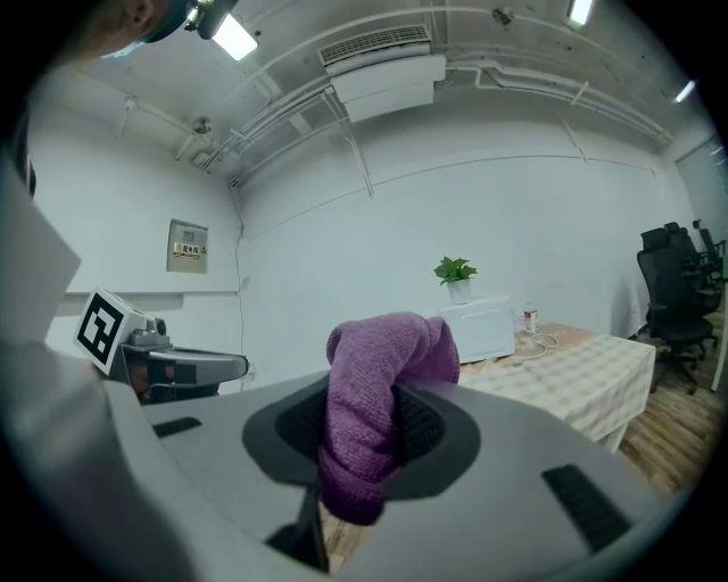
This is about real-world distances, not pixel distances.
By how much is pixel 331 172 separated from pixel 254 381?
2622mm

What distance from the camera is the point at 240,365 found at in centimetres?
15.9

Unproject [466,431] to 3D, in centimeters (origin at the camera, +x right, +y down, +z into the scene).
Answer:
(3.5, 4.9, 4.3)

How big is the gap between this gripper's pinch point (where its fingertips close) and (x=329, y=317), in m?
1.547

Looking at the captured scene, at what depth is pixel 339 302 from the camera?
1.577 meters

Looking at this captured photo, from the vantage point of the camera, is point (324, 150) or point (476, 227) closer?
point (476, 227)

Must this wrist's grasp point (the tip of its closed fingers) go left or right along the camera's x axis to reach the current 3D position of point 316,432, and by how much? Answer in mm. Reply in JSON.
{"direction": "left", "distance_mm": 17}

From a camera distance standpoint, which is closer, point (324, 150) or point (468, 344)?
point (468, 344)

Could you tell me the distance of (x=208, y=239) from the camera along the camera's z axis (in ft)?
5.122

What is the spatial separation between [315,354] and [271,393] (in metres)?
1.752

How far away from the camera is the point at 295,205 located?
1.741m

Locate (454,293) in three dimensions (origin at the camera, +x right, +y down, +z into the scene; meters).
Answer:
(0.392, 0.024, 0.684)

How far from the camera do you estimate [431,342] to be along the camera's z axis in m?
0.107

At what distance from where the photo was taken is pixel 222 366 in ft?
0.456

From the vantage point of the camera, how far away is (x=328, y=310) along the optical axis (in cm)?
161.0

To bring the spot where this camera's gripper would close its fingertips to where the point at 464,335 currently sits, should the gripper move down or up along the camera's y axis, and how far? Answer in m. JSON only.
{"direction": "down", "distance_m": 0.141}

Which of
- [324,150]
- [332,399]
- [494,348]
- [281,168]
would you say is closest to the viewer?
[332,399]

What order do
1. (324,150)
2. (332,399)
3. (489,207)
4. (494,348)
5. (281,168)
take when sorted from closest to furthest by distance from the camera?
(332,399) < (494,348) < (489,207) < (324,150) < (281,168)

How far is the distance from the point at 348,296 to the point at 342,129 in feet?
6.117

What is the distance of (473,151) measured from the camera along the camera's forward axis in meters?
1.221

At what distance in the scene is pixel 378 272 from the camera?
1.475m

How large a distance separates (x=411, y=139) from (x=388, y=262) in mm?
1326

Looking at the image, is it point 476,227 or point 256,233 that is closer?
point 476,227

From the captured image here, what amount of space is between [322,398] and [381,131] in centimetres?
226.4

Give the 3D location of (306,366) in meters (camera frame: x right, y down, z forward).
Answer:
(-0.596, 0.832, 1.681)

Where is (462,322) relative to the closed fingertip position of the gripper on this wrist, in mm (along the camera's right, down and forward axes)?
(409, 84, 524)

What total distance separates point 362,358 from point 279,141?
274.2 cm
